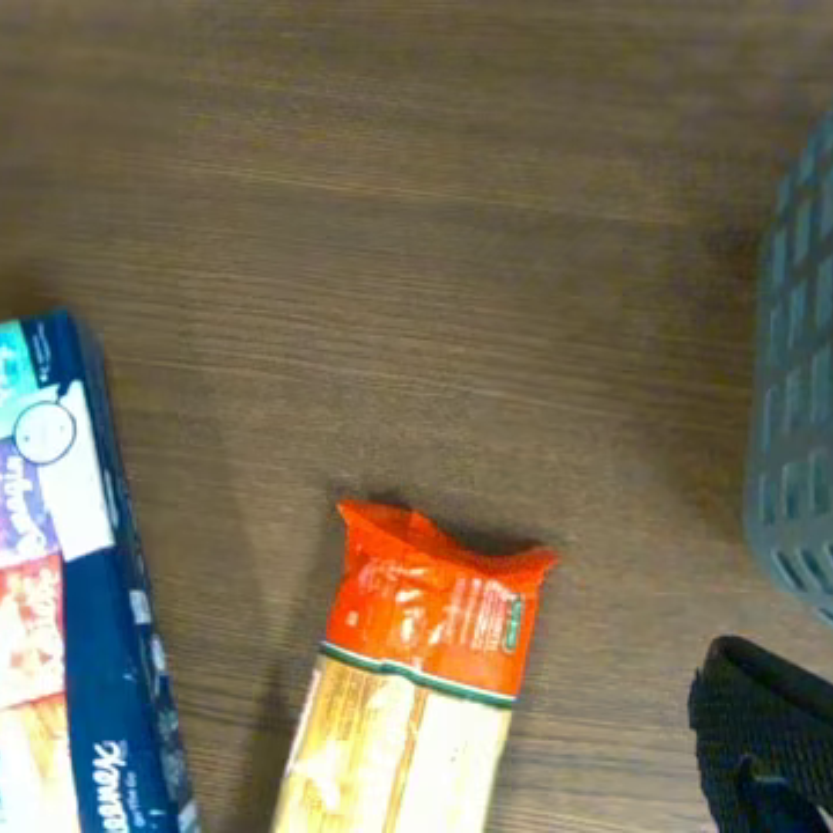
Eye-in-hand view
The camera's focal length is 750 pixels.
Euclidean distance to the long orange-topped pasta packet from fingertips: 22 cm.
